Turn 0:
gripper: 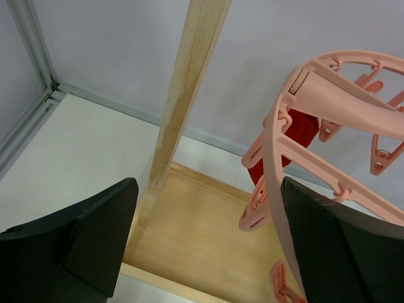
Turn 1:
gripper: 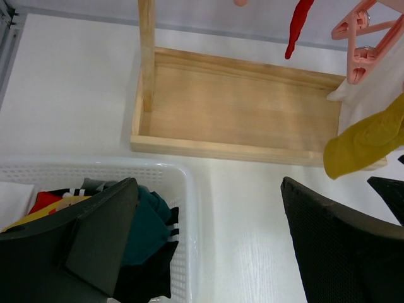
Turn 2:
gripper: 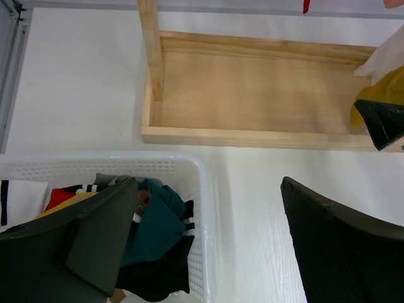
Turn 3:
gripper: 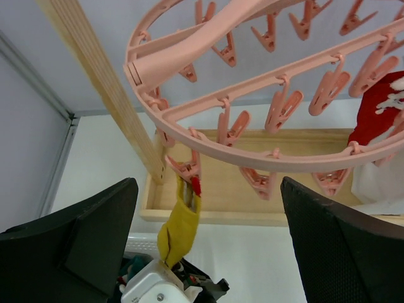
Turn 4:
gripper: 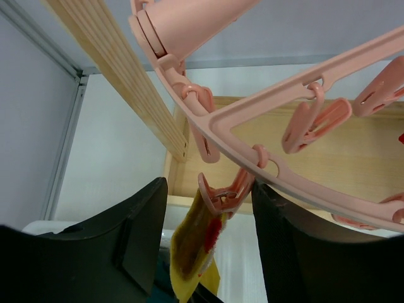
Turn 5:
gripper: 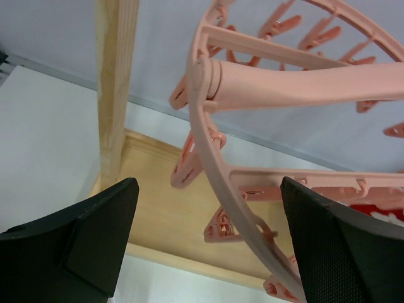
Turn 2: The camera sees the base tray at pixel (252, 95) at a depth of 0.54 m.
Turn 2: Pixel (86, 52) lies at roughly 0.54 m from the camera.
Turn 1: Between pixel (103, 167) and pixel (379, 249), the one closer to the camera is pixel (379, 249).
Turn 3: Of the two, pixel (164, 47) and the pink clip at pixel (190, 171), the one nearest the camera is the pink clip at pixel (190, 171).
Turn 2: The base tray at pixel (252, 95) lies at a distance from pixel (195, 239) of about 0.33 m.
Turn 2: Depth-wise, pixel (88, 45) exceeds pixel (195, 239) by 0.18 m.
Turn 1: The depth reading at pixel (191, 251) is 0.36 m.
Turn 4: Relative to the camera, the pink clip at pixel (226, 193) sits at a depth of 0.15 m.
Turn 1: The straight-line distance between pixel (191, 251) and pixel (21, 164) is 0.29 m.
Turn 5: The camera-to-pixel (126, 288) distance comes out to 0.45 m.
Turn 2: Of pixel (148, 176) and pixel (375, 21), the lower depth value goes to pixel (148, 176).
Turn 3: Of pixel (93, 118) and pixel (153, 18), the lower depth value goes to pixel (153, 18).
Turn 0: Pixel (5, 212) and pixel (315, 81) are 0.55 m apart.
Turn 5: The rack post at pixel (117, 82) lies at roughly 0.22 m from the camera.
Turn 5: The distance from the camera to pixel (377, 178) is 0.19 m.
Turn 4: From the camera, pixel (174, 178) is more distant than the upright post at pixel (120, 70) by 0.27 m.
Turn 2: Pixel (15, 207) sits 0.39 m from the camera.
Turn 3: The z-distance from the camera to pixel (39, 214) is 0.68 m.
